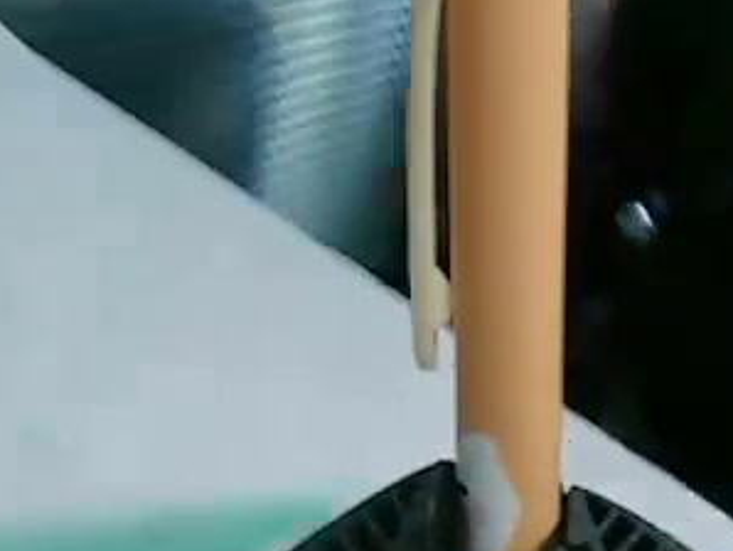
- the pen at pixel (500, 227) vs point (340, 473) closest: the pen at pixel (500, 227)
- depth to point (483, 190): 11.1 cm
- range to point (323, 13): 111.3 cm
- point (126, 50) distance to camera: 97.5 cm
- dist point (134, 136) to the pen at pixel (500, 227): 59.0 cm
- straight-line distance point (323, 13) to point (685, 252): 47.8 cm
- lens-to-point (685, 252) distance: 80.1 cm
- point (650, 382) camera range: 86.7 cm
